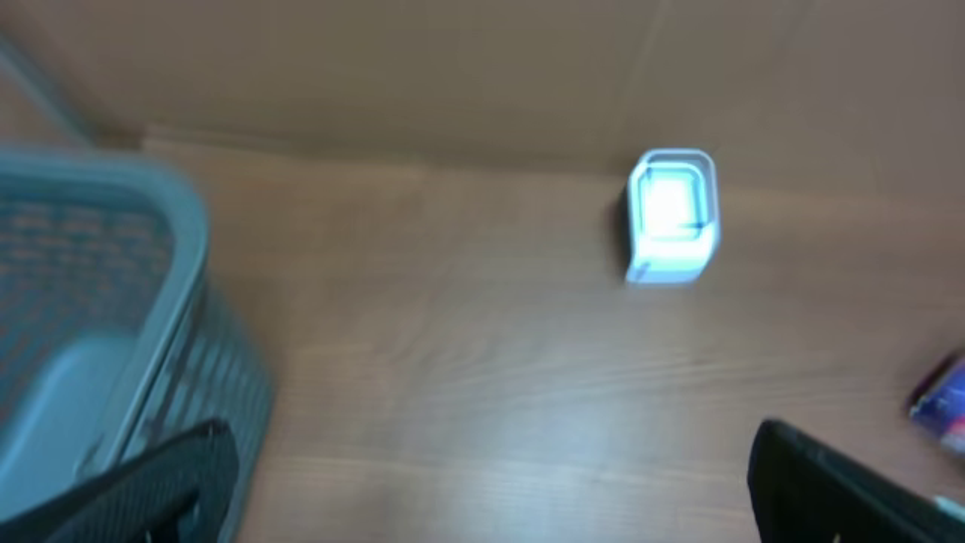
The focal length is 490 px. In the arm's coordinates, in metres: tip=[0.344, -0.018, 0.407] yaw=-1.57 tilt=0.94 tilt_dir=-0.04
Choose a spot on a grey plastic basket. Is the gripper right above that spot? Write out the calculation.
Grey plastic basket: pixel (131, 361)
Going straight down, the gripper lands at: (458, 510)
Gap right in the picture ≈ -0.174 m
Gap up in the picture ≈ 0.060 m
Picture right, in the arm's axes = (cos(yaw), sin(yaw)) = (cos(-1.57), sin(-1.57)) = (0.001, -1.000)
Picture up, in the arm's axes = (-sin(yaw), cos(yaw)) = (1.000, 0.001)
Move = gap right × picture right + gap up × picture up = -0.174 × (0.001, -1.000) + 0.060 × (1.000, 0.001) = (0.060, 0.174) m
Target = tip + move = (0.344, -0.018) + (0.060, 0.174) = (0.404, 0.156) m
Length of the move = √(0.060² + 0.174²) = 0.184 m
Lined up (within 0.02 m)? 0.184 ≥ 0.02, so no
